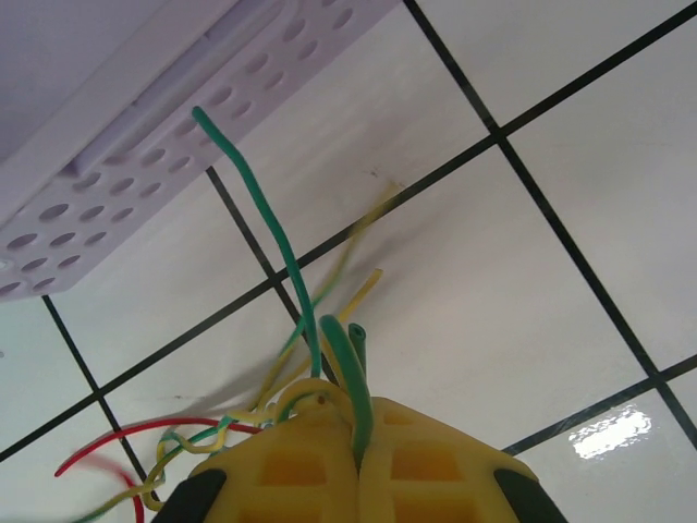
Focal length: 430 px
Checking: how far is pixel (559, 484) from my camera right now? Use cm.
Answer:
approx. 15.3 centimeters
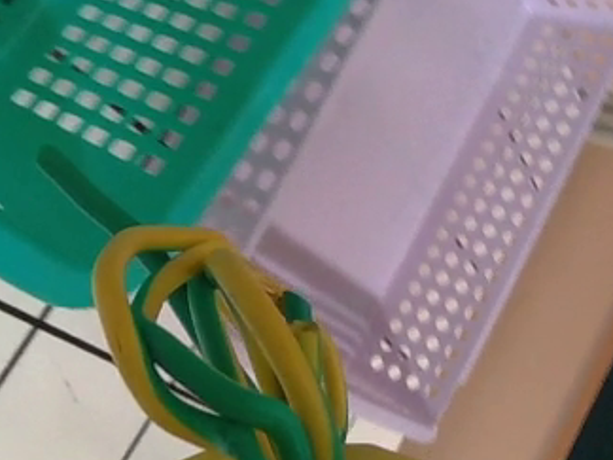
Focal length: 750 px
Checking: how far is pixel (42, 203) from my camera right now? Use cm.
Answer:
approx. 23.6 centimeters
